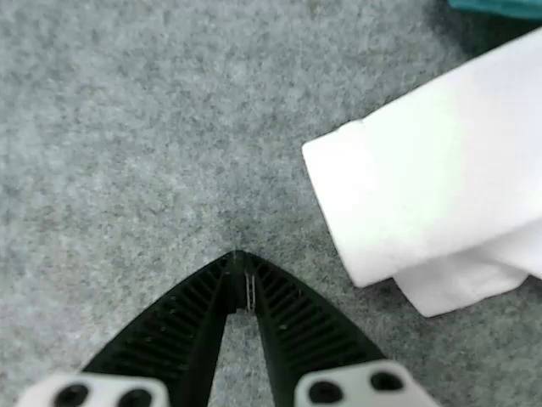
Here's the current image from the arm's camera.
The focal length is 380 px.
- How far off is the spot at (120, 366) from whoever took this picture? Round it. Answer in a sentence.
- The spot at (120, 366) sits about 3 in away.
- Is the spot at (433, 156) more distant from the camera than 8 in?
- no
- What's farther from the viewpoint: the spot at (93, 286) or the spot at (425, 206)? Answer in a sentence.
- The spot at (93, 286) is the farther one.
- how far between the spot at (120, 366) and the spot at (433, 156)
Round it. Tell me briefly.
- Looks like 4 in.
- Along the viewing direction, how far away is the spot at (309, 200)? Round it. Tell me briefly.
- Looks like 5 in.
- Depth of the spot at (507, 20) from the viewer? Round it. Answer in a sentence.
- That's 4 in.
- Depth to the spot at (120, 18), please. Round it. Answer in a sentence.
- It's about 4 in away.
